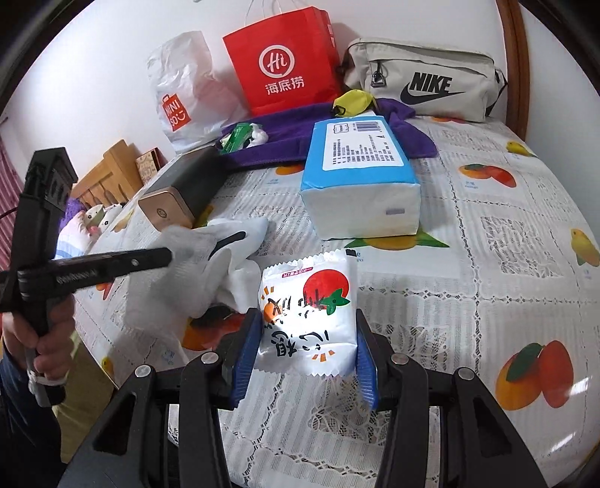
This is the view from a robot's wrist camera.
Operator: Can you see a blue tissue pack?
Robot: yes
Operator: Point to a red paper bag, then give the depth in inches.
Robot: column 285, row 64, 14.9 inches
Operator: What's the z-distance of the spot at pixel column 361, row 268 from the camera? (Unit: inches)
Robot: 6.7
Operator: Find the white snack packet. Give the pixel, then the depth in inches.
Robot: column 308, row 319, 4.2 inches
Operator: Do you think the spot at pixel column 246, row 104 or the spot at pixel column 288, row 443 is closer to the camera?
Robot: spot at pixel column 288, row 443
